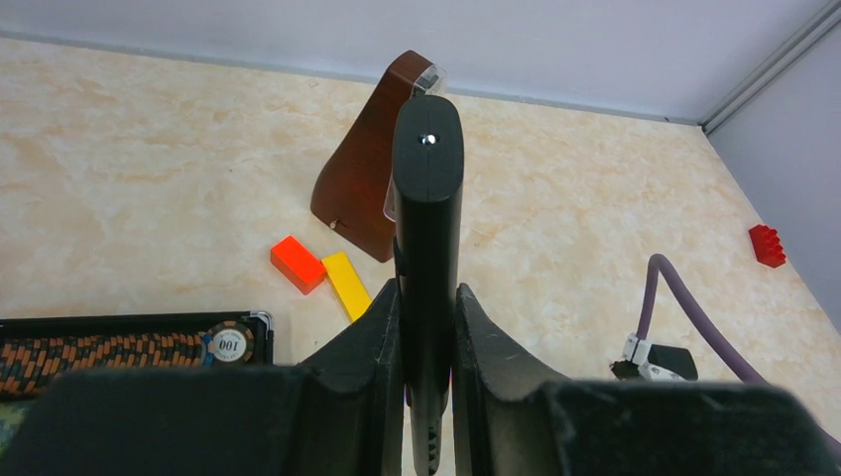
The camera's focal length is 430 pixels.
Input: What's the red block near (296, 263)'s width? Report lengths in centimeters. Answer in JSON.
Output: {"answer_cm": 3.1}
Input: Guess the length of the red block near (296, 263). Report lengths in centimeters. Answer in JSON.
Output: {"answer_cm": 5.4}
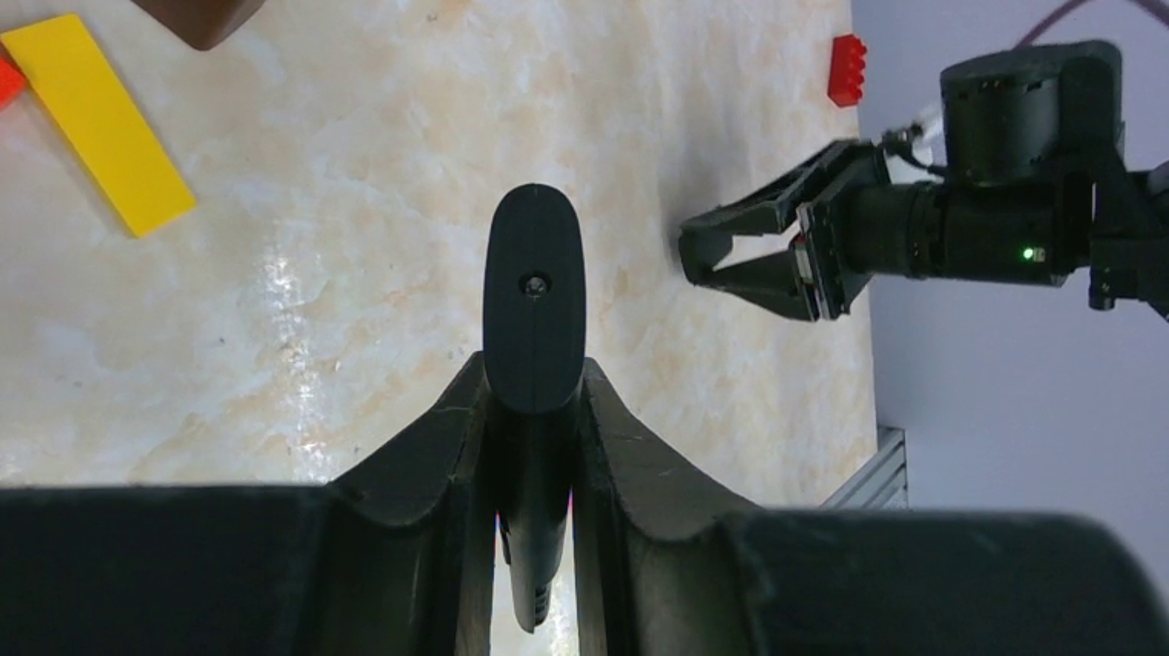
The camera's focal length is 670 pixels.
Input: What's the yellow block's width? Report lengths in centimeters. Answer in JSON.
Output: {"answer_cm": 2.5}
